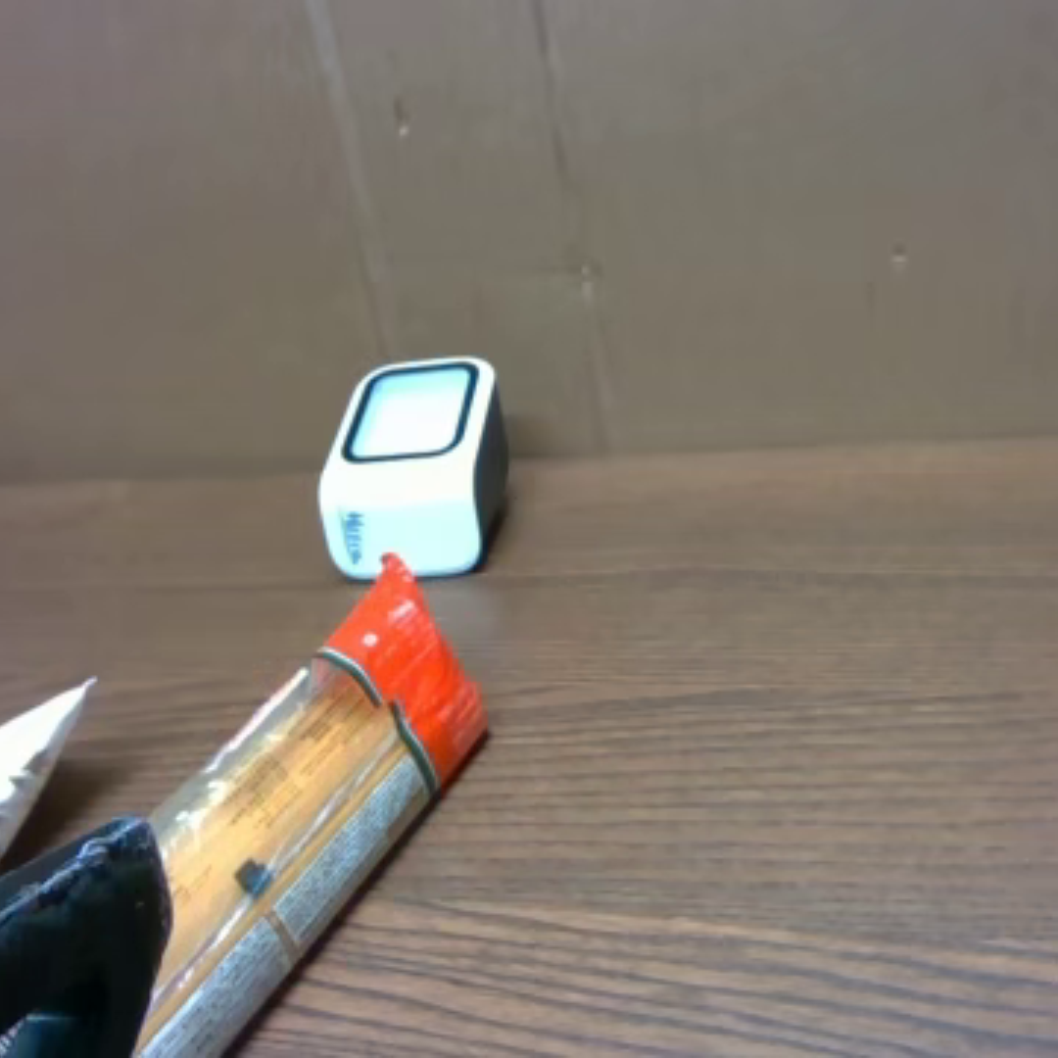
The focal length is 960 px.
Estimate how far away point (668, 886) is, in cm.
31.9
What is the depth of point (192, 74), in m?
0.612
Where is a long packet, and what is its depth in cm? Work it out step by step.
Position in the image: (280, 824)
Endpoints: (213, 760), (359, 882)
Size in the image = √((359 - 213)² + (882 - 760)²) = 190 px
Actual size ≈ 6.3 cm
Depth = focal length × actual size / size in the image = 960 × 6.3 / 190 = 31.8 cm
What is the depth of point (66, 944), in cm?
7.9
